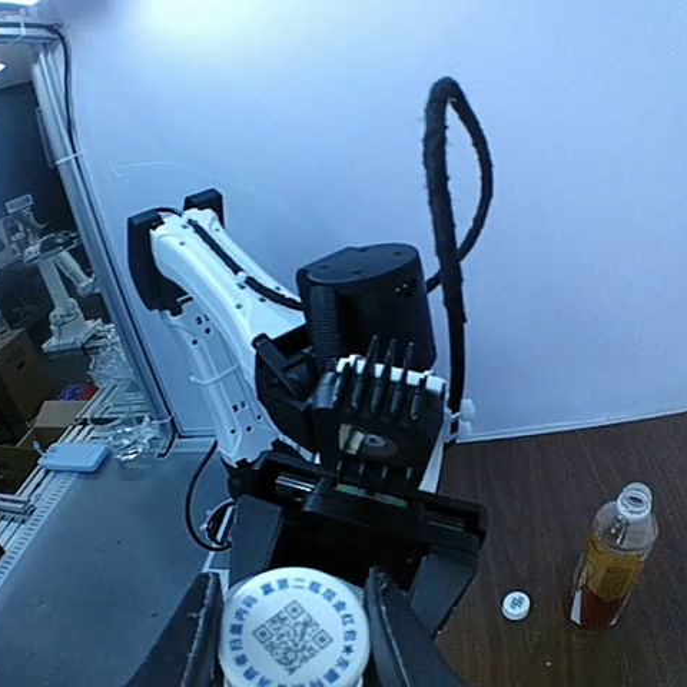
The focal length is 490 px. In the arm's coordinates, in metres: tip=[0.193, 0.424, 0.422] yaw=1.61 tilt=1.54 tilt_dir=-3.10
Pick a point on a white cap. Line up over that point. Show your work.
White cap: at (295, 623)
Going straight down, the gripper lands at: (292, 600)
Error right in the picture ≈ 0.003 m
Error up in the picture ≈ -0.011 m
Picture right, in the arm's axes = (cos(yaw), sin(yaw)) = (cos(1.61), sin(1.61)) = (-0.039, 0.999)
Picture up, in the arm's axes = (-sin(yaw), cos(yaw)) = (-0.999, -0.039)
Move = error right * picture right + error up * picture up = 0.003 * (-0.039, 0.999) + (-0.011) * (-0.999, -0.039) = (0.011, 0.003) m
New position = tip + move = (0.193, 0.424) + (0.011, 0.003) = (0.204, 0.427) m
Length of the move = sqrt(0.011^2 + 0.003^2) = 0.011 m
Lined up to begin with (within 0.02 m)? 0.011 < 0.02, so yes
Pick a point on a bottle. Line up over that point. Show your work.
Bottle: at (623, 537)
Going straight down, the gripper lands at: (292, 600)
Error right in the picture ≈ 0.237 m
Error up in the picture ≈ 0.157 m
Picture right, in the arm's axes = (cos(yaw), sin(yaw)) = (cos(1.61), sin(1.61)) = (-0.039, 0.999)
Picture up, in the arm's axes = (-sin(yaw), cos(yaw)) = (-0.999, -0.039)
Move = error right * picture right + error up * picture up = 0.237 * (-0.039, 0.999) + 0.157 * (-0.999, -0.039) = (-0.166, 0.231) m
New position = tip + move = (0.193, 0.424) + (-0.166, 0.231) = (0.027, 0.655) m
Length of the move = sqrt((-0.166)^2 + 0.231^2) = 0.284 m
Lined up to begin with (within 0.02 m)? 0.284 >= 0.02, so no
